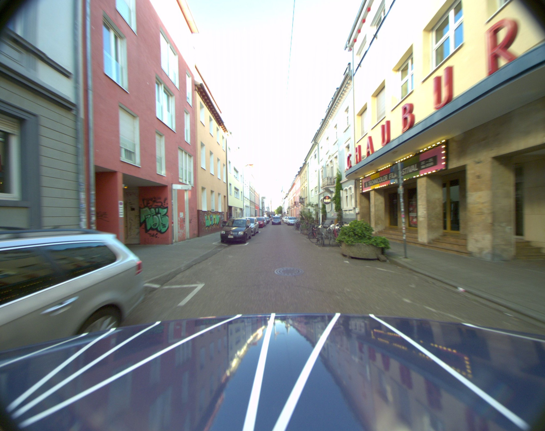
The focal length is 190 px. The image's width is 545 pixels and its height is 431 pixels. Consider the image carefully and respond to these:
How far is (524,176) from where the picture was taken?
5.95m

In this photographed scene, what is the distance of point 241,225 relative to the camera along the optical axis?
46.1ft

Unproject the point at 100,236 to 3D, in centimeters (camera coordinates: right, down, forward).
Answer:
(-619, 66, 683)

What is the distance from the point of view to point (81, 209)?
5.52 meters

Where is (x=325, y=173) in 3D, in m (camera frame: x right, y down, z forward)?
(6.53, -5.57, 23.94)

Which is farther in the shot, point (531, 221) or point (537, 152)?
point (531, 221)

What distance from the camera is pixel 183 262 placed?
736 centimetres

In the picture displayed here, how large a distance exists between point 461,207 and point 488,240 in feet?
11.0

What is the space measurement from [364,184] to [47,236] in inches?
579

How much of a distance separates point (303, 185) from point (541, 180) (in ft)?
129

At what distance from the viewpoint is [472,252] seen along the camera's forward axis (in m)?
5.95

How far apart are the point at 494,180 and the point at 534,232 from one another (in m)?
2.29

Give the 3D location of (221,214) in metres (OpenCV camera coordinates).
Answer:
(-5.23, -0.32, 19.20)

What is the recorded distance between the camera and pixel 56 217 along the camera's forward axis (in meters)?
4.94

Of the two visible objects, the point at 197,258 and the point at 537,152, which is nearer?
the point at 537,152

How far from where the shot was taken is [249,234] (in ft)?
43.2

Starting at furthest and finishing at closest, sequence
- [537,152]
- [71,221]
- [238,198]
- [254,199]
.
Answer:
[254,199] → [238,198] → [71,221] → [537,152]

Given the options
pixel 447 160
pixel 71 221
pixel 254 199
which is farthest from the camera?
pixel 254 199

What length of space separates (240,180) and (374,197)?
21.9m

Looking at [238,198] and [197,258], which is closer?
[197,258]

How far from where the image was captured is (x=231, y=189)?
24065 millimetres

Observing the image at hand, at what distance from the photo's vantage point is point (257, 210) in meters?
58.6

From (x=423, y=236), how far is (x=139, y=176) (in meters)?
12.1
